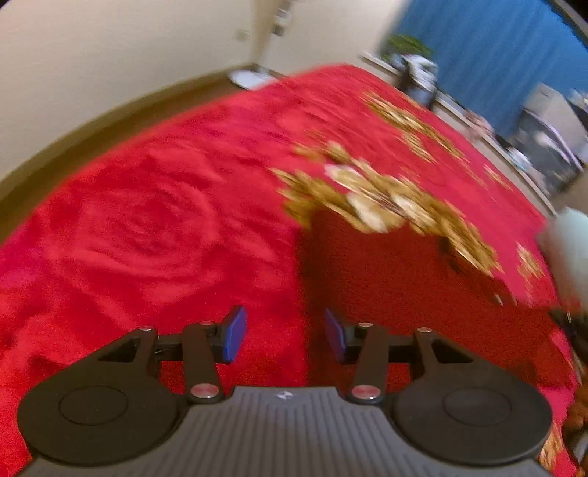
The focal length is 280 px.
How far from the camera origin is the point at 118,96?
93.8 cm

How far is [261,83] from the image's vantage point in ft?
5.25

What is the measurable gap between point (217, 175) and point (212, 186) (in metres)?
0.02

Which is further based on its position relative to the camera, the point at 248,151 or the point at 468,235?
the point at 468,235

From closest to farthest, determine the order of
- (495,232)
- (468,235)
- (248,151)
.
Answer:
(248,151) → (468,235) → (495,232)

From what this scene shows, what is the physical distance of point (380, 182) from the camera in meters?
0.46

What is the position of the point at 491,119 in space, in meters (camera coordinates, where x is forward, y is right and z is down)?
(1.713, 1.800, -1.117)

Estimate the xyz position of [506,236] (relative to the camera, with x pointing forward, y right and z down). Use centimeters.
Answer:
(61.0, 64.3, -3.0)

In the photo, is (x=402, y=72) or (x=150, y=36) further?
(x=402, y=72)

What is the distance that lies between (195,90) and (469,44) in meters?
2.18

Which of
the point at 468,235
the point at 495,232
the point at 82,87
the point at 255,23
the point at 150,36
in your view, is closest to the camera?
the point at 468,235

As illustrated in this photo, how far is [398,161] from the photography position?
0.56m

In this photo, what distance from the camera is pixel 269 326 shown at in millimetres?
233

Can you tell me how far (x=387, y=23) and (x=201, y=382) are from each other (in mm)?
2051

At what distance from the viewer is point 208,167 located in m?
0.32

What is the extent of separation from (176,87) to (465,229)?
4.942 feet

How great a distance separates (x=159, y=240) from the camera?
9.50 inches

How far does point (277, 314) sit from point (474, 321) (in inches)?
11.26

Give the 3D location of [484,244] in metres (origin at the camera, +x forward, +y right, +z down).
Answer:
(0.500, 0.444, -0.004)

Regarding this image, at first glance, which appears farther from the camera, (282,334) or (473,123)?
(473,123)

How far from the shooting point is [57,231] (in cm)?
20.4

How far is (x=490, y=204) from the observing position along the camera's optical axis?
690 millimetres

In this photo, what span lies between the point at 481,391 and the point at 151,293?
229mm
